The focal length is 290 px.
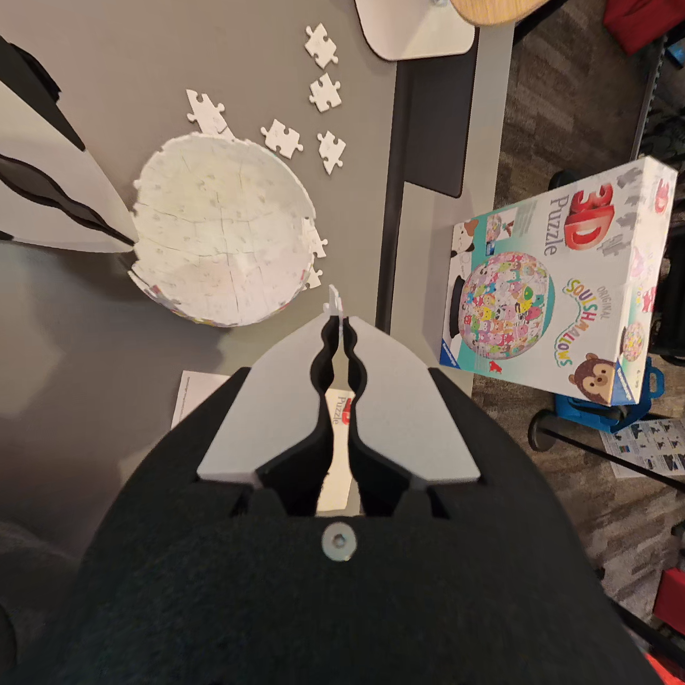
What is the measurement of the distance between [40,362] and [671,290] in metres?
1.760

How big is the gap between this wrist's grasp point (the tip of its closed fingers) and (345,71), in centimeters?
32.2

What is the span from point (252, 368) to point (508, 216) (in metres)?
0.341

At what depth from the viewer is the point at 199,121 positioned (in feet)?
0.833

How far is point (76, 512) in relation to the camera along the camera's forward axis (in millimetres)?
248

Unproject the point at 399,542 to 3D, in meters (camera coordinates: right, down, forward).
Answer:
(0.010, 0.034, 0.049)

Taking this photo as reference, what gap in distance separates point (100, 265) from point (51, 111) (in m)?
0.127

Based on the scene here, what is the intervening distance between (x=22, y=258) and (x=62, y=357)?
0.079 metres

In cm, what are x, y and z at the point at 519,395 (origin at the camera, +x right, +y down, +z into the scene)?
(95.1, 28.6, 154.2)

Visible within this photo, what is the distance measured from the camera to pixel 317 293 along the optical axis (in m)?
0.319

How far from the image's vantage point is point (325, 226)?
0.315 metres

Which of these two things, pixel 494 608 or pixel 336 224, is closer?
pixel 494 608

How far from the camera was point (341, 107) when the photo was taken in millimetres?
308

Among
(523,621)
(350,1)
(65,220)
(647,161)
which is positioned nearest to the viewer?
(523,621)

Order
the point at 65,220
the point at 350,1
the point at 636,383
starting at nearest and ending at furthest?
1. the point at 65,220
2. the point at 636,383
3. the point at 350,1

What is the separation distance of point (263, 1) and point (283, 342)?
358 millimetres

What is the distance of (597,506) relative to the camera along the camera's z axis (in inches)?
79.32

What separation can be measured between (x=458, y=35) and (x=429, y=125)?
0.382 feet

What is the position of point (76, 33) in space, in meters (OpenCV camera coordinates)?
(-0.201, -0.233, 0.217)

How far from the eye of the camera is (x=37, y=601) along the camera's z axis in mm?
189

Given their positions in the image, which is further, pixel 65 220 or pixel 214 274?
pixel 214 274

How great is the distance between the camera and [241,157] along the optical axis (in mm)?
196

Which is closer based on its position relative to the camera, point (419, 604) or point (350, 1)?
point (419, 604)

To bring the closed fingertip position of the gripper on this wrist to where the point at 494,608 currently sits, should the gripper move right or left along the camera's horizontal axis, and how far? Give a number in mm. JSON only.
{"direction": "right", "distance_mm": 23}

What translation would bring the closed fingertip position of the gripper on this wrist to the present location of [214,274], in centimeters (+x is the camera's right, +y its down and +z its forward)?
(-10.1, -4.4, 8.5)

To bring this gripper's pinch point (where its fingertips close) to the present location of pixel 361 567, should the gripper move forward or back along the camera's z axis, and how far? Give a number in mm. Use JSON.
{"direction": "back", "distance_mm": 97}

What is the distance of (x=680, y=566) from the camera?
2.843 m
